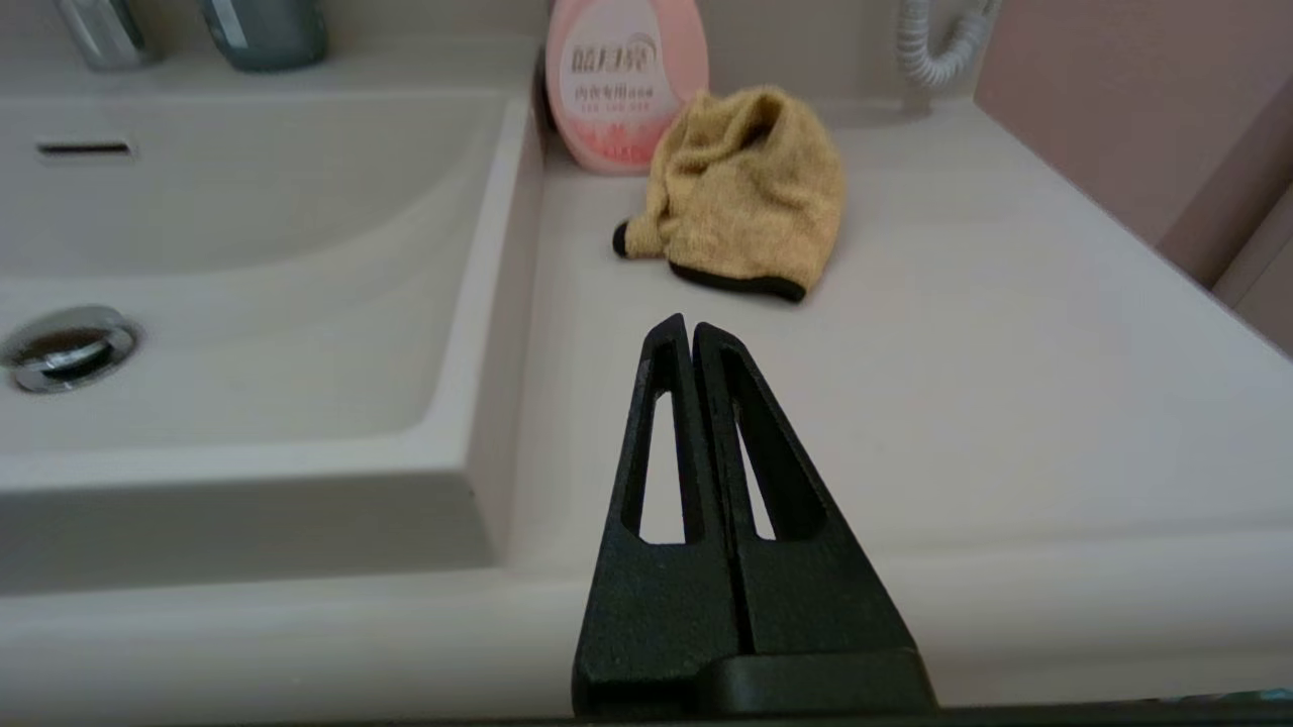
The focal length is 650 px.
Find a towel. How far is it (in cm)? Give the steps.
Pixel: (738, 220)
Edges: (653, 156), (839, 220)
Apparent span = √((839 − 653)² + (220 − 156)²) = 197 px
Physical span ≈ 12.2 cm
Depth = focal length × physical span / apparent span = 650 × 12.2 / 197 = 40.3 cm
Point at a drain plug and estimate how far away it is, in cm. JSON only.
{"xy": [74, 344], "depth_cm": 39.8}
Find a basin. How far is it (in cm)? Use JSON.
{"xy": [289, 213], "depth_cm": 45.9}
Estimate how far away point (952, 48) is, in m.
0.526
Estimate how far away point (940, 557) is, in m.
0.236
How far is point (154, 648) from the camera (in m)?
0.215
